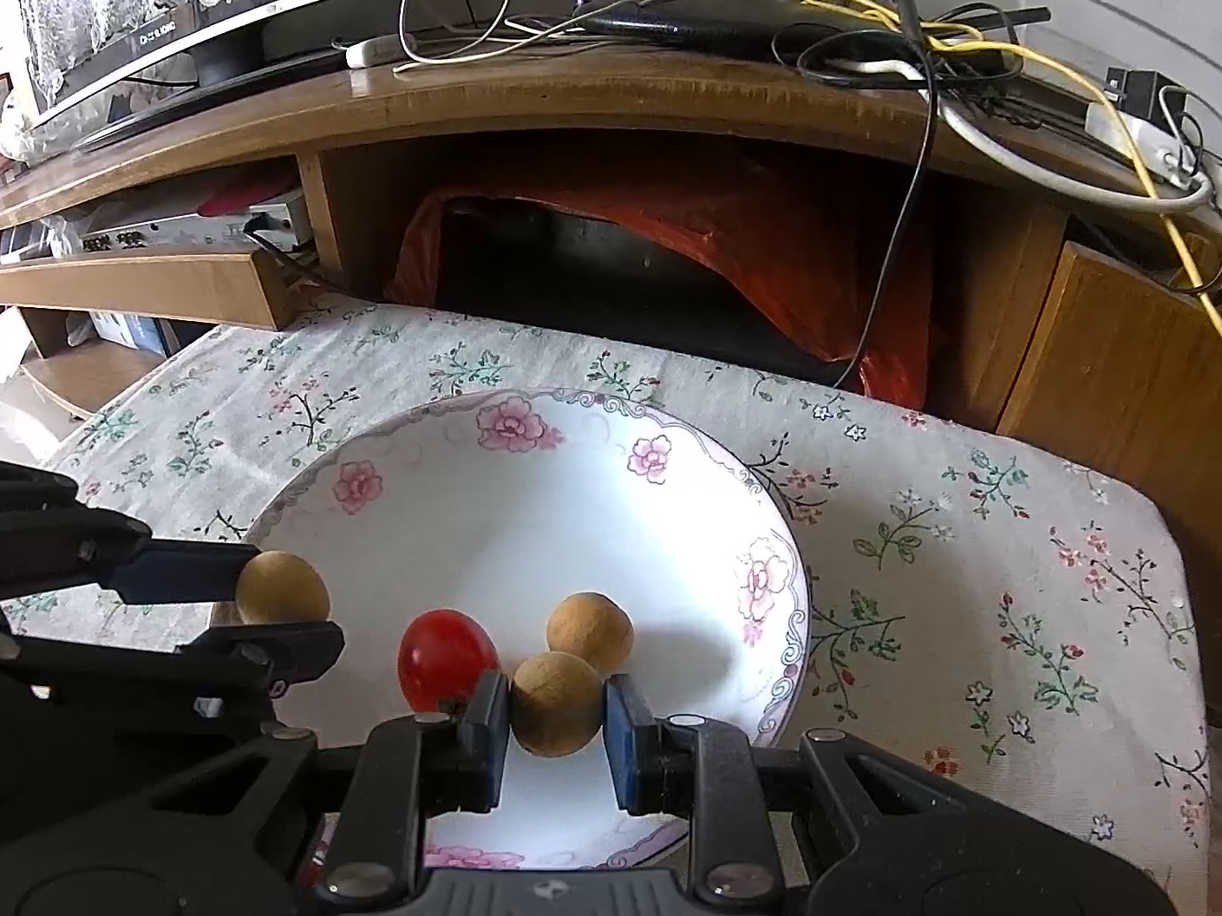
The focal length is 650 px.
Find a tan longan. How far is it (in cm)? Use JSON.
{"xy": [588, 630], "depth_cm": 17.9}
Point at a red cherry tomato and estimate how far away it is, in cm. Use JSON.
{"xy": [449, 646], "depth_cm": 17.3}
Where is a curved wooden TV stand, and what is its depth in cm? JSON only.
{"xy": [630, 101], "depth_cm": 23.6}
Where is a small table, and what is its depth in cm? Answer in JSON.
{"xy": [977, 543], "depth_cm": 21.1}
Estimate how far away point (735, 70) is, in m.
0.245
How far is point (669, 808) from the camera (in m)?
0.096
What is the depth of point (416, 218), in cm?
37.6
